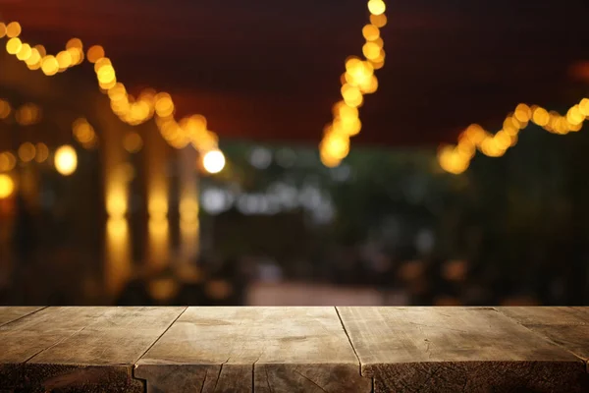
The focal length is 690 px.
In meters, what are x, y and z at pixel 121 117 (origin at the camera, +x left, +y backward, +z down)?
(2.26, -8.93, -1.03)

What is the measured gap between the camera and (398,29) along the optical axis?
14.5 ft

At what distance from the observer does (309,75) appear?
5.74 metres

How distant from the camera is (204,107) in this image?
7.36m

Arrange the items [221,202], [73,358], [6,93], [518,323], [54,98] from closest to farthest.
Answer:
[73,358], [518,323], [6,93], [54,98], [221,202]

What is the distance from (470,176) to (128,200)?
6.65 m

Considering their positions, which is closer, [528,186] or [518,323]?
[518,323]

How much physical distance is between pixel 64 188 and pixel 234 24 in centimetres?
349

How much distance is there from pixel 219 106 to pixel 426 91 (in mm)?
2200

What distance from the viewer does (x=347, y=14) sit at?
412 centimetres

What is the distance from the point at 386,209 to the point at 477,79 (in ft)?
47.8

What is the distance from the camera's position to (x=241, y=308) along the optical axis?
6.02 feet

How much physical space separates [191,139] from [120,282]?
3.23m

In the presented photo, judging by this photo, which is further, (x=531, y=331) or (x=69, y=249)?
(x=69, y=249)

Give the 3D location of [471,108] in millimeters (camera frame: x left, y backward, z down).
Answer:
(-1821, -7047, -903)

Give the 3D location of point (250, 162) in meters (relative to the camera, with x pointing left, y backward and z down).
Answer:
(1.39, -21.81, -1.08)

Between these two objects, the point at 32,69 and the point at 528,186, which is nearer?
the point at 32,69

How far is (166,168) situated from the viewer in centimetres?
1312

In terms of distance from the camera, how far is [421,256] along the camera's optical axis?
10.5 metres

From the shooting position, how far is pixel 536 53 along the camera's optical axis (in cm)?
492

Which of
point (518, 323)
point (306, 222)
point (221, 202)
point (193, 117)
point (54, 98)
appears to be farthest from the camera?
point (221, 202)

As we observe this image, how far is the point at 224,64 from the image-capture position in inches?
214

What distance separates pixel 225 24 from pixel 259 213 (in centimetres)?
986
